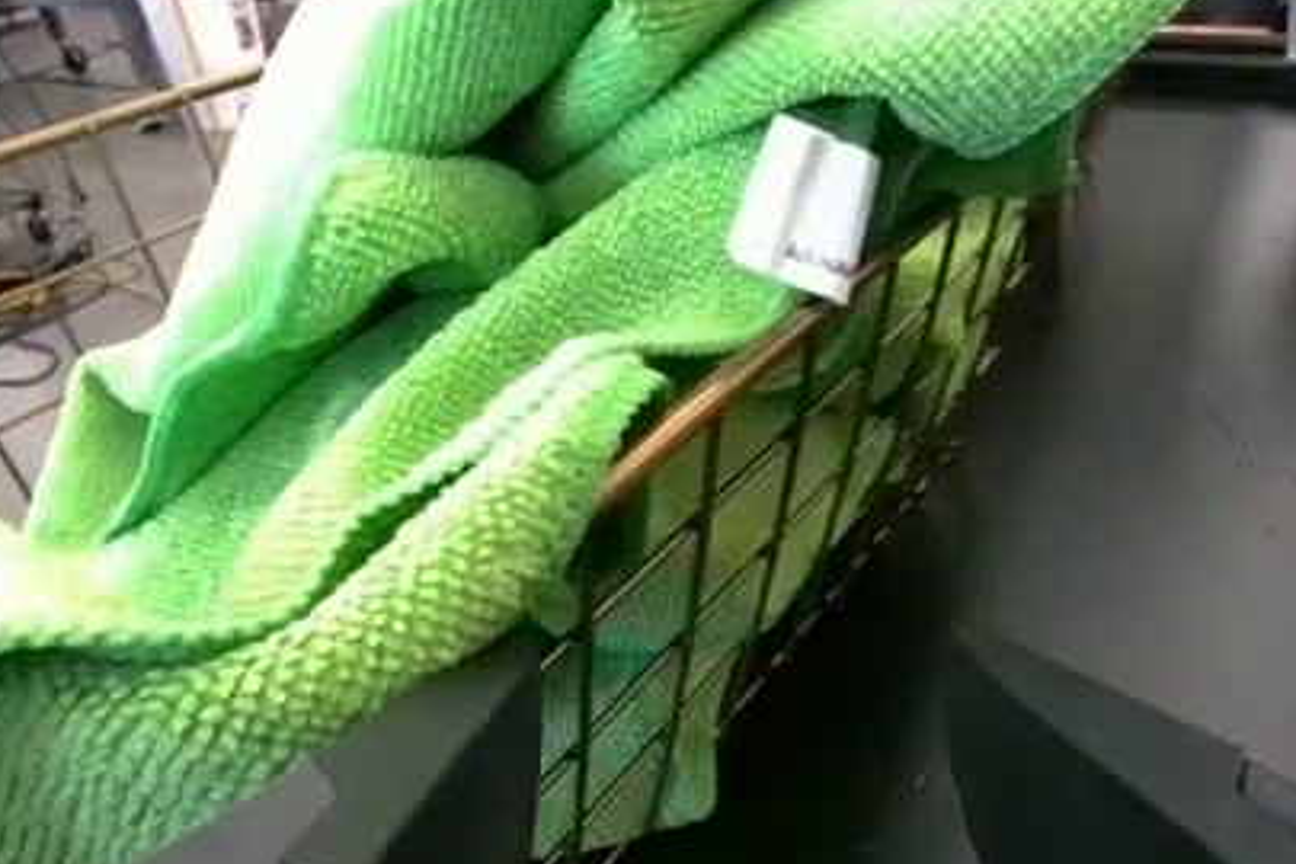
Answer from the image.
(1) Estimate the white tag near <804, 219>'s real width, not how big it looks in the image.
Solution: 0.6 in
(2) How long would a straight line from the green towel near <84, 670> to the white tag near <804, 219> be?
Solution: 3.8 in
